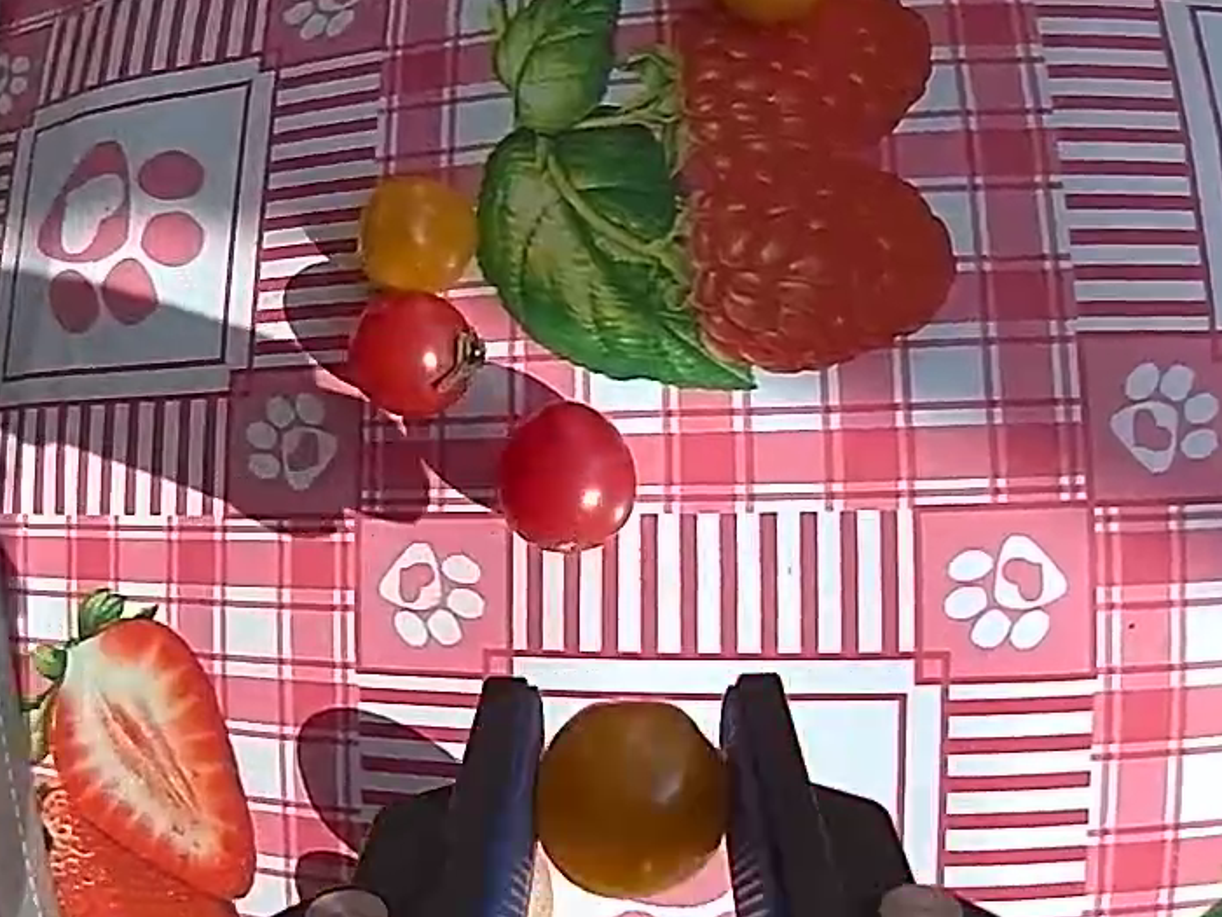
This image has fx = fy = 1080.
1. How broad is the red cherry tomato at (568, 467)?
Roughly 2.2 cm.
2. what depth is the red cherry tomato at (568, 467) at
17.0 cm from the camera.
